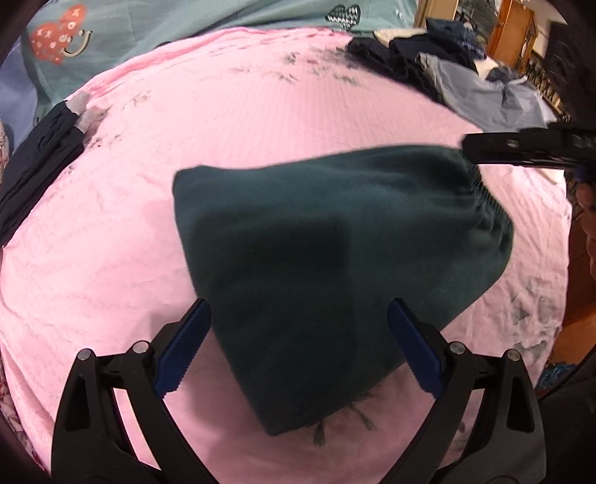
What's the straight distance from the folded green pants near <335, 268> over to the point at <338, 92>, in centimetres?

Close to 28.2 cm.

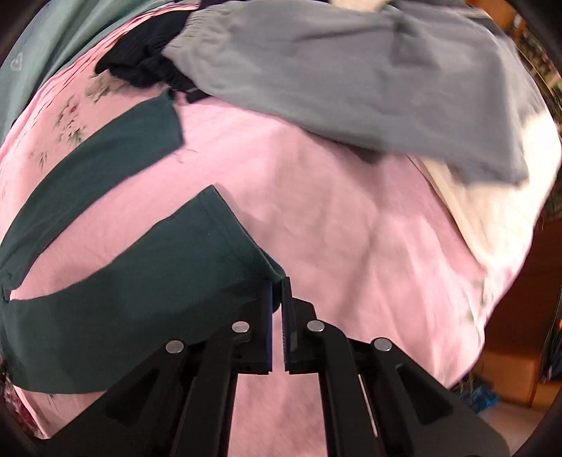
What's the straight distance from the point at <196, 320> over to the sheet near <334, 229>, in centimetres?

Close to 12.0 cm.

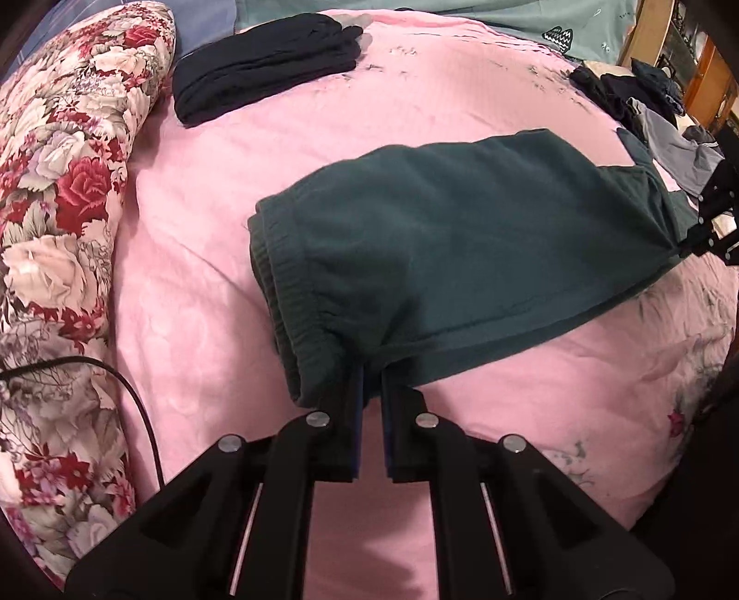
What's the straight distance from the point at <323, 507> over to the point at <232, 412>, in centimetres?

Close to 6.7 cm.

